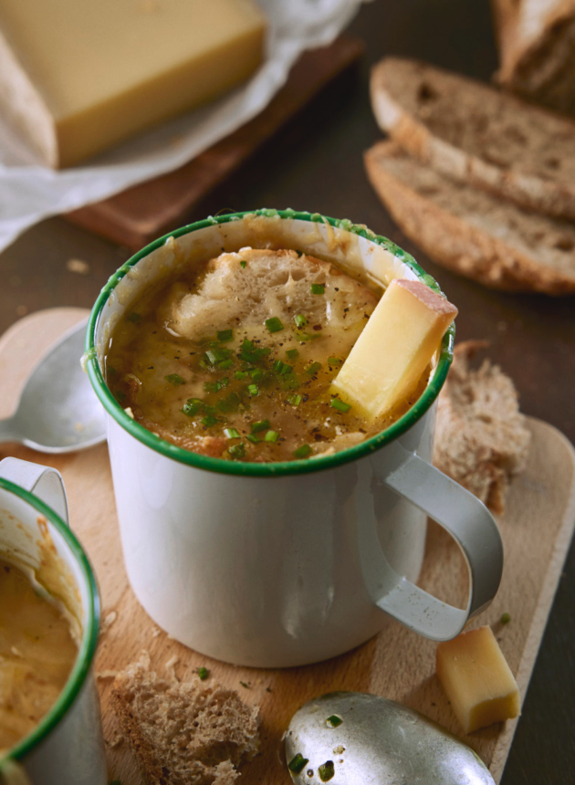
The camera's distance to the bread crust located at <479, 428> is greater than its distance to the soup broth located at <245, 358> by 62 millimetres.
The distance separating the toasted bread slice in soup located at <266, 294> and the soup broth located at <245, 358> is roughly 23 millimetres.
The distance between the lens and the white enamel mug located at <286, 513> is 279 millimetres.
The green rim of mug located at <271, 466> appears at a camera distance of 268 millimetres.
